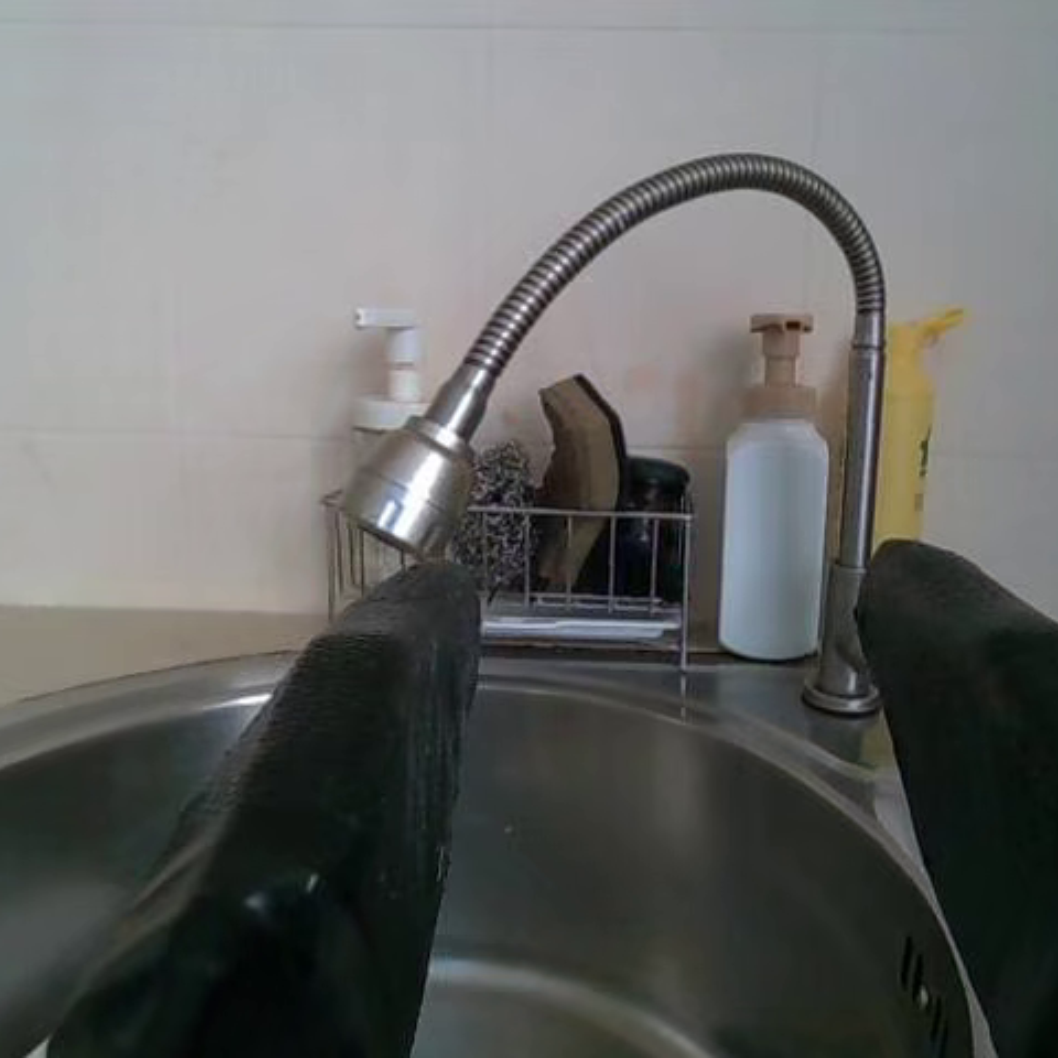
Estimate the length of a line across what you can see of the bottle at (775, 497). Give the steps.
Actual size ≈ 18.5 cm
Endpoints: (767, 660), (786, 316)
Size in pixels = √((786 − 767)² + (660 − 316)²) = 345 px
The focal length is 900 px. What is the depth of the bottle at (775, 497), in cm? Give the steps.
Depth = focal length × actual size / size in pixels = 900 × 18.5 / 345 = 48.3 cm
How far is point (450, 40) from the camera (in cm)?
51.0
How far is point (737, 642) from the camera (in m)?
0.494
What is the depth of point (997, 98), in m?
0.503
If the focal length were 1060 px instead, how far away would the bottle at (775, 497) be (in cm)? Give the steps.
Depth = focal length × actual size / size in pixels = 1060 × 18.5 / 345 = 56.8 cm
